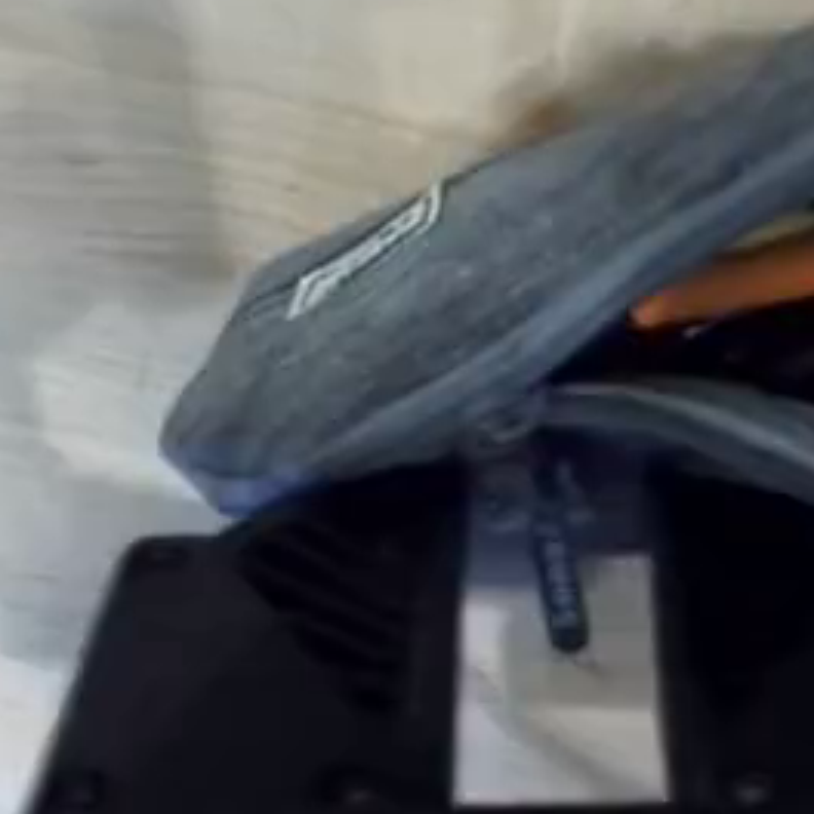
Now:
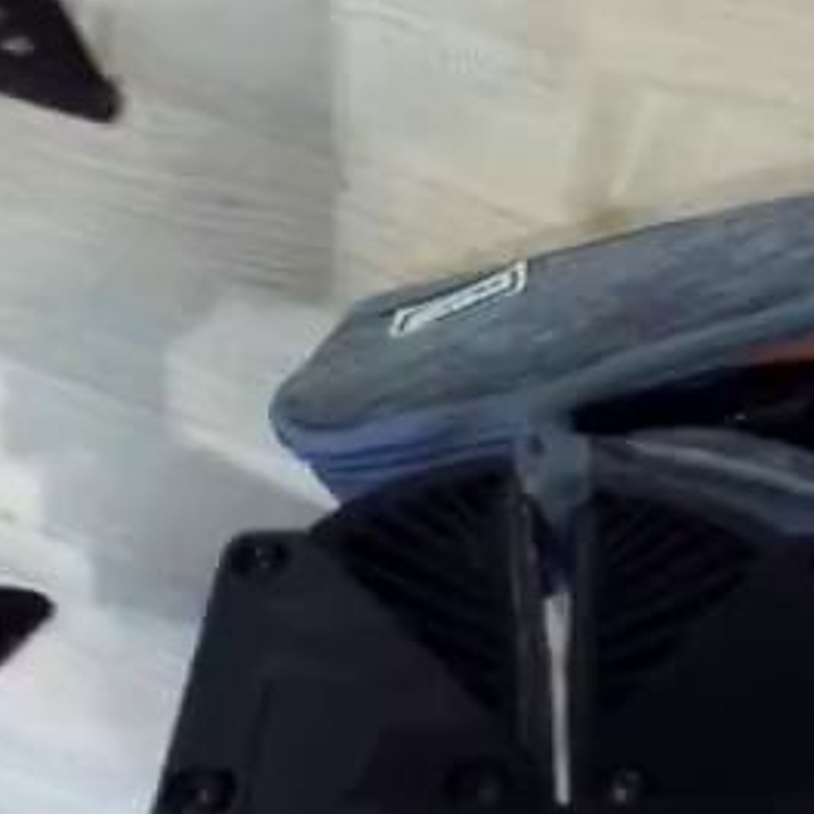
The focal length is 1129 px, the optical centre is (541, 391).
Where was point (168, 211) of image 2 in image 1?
[0, 181]
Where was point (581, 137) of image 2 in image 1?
[498, 11]
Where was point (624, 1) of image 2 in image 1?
out of view
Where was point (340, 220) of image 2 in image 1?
[214, 163]
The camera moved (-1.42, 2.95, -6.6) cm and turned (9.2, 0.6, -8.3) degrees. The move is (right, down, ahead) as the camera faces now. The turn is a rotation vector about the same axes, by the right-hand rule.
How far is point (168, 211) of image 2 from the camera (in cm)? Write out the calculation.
Match in image 1: (0, 181)
Lens distortion: small
With the camera's turn undone = (0, 181) rotated by (-9.2, -0.6, 8.3) degrees = (20, 288)
Disparity in x = 20 - 168 = -148 px
Pixels from centre = 20 - 541 = -521 px
Depth = (focal length * move right - pixels from centre * move ahead) / disparity = (1129 * (-1.42) - (-521) * (-6.6)) / (-148) = (-1603.18 - 3438.6) / (-148) = -5041.78 / (-148) = 34.1 cm
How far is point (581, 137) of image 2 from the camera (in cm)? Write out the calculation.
Match in image 1: (498, 11)
Lens distortion: small
With the camera's turn undone = (498, 11) rotated by (-9.2, -0.6, 8.3) degrees = (528, 200)
Disparity in y = 200 - 137 = 63 px
Pixels from centre = 200 - 391 = -191 px
Depth = (focal length * move down - pixels from centre * move ahead) / disparity = (1129 * 2.95 - (-191) * (-6.6)) / 63 = (3330.55 - 1260.6) / 63 = 2069.95 / 63 = 32.9 cm
